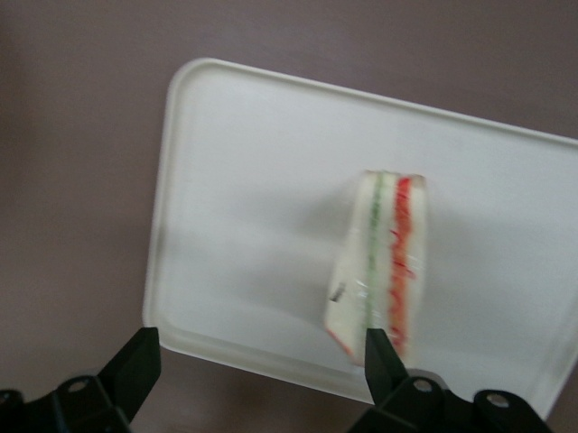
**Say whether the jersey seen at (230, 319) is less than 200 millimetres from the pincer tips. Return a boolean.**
Not visible.

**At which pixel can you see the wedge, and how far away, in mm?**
(384, 267), 261 millimetres

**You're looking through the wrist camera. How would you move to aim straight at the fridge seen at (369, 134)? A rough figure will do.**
No fridge in view.

